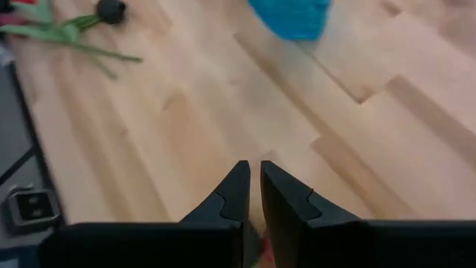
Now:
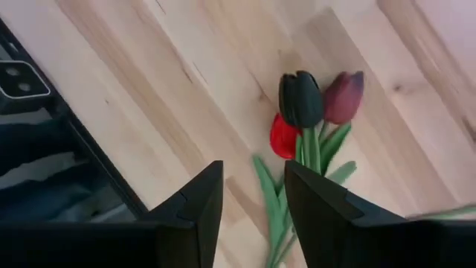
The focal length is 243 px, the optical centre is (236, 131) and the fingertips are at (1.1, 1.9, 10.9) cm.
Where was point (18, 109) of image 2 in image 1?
[29, 230]
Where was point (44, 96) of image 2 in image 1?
[52, 220]
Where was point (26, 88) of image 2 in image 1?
[38, 213]
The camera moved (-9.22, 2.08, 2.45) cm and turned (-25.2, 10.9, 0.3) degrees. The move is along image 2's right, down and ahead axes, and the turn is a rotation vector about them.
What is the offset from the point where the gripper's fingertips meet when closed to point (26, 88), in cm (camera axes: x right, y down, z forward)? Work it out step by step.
Match in image 1: (38, 213)
Lens distortion: small
With the camera's turn undone = (38, 213) rotated by (25.2, -10.9, -0.3) degrees = (-39, 109)
Shift in x = -39 − 26 = -65 px
Pixels from centre = -39 − 236 = -275 px
Depth = (focal length × move right − pixels from centre × move ahead) ÷ shift = (243 × (-9.22) − (-275) × 2.45) ÷ (-65) = (-2240.46 − (-673.75)) ÷ (-65) = -1566.71 ÷ (-65) = 24.1 cm
Right of the camera ≈ -21.2 cm
Down from the camera ≈ -4.3 cm
Offset = (right, down, depth) − fingertips = (-21.2, -4.3, 24.1) − (1.1, 1.9, 10.9) = (-22.3, -6.2, 13.2) cm
Between the fingers? no
